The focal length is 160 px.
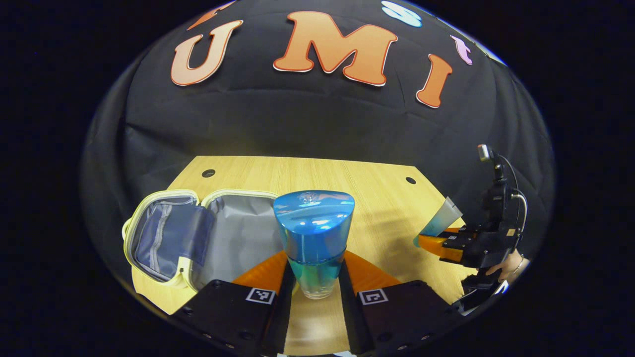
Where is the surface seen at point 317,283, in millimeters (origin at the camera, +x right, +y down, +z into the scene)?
(1, 100, 111)

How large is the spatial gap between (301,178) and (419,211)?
0.473 m

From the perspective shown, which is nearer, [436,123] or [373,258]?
[373,258]

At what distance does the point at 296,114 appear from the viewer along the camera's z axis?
511 mm

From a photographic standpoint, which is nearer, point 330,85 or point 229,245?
point 229,245

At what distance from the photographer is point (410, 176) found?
69.6cm

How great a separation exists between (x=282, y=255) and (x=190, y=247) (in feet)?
0.896

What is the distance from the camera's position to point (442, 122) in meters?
0.559

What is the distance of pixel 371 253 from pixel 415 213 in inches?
10.61

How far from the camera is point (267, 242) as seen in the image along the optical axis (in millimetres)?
336

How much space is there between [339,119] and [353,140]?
0.123 metres

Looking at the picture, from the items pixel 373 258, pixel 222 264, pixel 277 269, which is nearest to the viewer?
pixel 277 269

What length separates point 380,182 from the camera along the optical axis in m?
0.617

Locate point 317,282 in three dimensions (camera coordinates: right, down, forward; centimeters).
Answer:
(0.0, 9.7, 10.9)

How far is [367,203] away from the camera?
0.511m

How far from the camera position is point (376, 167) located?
0.714 m

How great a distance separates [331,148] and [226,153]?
0.453m

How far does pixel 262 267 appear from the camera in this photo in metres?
0.099

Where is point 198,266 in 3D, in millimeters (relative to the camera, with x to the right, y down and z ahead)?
(-261, 213, 226)

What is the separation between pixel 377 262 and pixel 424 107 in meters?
0.695

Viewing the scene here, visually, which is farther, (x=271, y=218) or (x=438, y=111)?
(x=438, y=111)

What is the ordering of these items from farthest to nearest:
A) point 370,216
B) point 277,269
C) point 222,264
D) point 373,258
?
point 370,216 > point 373,258 > point 222,264 > point 277,269

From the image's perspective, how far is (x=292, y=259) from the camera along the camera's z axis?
0.092 metres
